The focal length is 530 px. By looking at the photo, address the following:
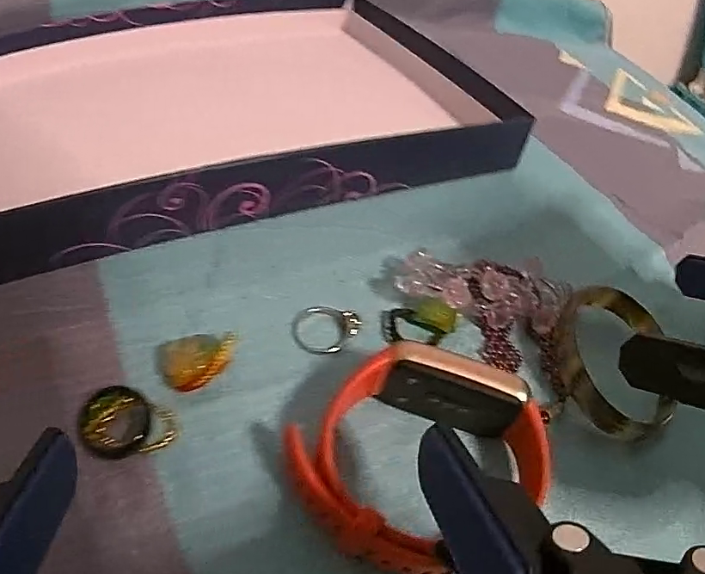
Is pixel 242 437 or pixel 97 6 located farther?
pixel 97 6

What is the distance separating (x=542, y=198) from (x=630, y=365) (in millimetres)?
121

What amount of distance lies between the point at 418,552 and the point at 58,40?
0.322 m

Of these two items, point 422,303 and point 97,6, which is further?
point 97,6

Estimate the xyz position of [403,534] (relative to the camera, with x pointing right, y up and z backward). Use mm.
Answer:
(15, -61, -121)

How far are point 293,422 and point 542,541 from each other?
8.9 centimetres

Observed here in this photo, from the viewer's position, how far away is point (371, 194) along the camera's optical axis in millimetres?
227

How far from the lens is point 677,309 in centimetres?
21.8

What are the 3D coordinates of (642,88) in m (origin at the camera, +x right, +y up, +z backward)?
(0.290, 0.186, -0.431)

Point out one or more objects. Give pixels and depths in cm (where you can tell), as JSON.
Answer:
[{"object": "silver ring", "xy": [324, 330]}, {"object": "orange watch", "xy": [354, 470], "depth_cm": 14.3}, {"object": "dark blue box", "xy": [208, 220], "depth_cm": 19.1}, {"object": "bead bracelet", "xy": [492, 298]}, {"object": "round dark pendant", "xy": [118, 422], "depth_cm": 13.4}, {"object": "yellow-green charm", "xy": [195, 362], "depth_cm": 14.6}]

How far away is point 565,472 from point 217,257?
14.2 cm

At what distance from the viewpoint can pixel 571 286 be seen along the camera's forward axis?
21.4cm

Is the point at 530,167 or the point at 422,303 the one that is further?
the point at 530,167

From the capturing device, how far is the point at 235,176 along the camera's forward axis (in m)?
0.182

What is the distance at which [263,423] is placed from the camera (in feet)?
0.483

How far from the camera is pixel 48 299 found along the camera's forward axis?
0.159 meters

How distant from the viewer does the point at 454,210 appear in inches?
9.19

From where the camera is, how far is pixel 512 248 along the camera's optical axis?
0.730 ft
